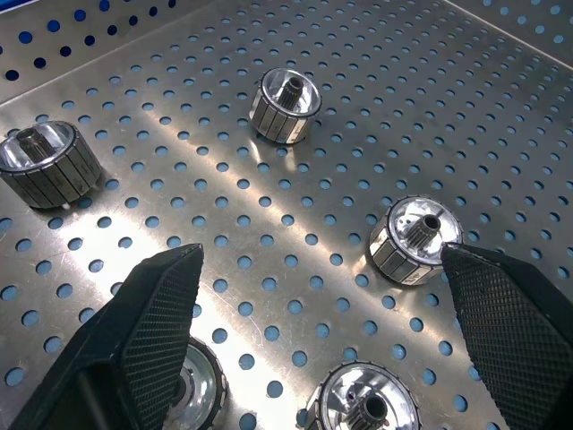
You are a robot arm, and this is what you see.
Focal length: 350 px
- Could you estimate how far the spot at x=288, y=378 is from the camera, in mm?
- Close to 152 millimeters.
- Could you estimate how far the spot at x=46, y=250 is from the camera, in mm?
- Close to 164 millimeters.
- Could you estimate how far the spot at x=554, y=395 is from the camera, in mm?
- Close to 64 millimeters.
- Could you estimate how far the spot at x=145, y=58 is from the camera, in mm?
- Close to 235 millimeters.
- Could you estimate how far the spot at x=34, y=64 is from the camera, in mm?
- Close to 201 millimeters.
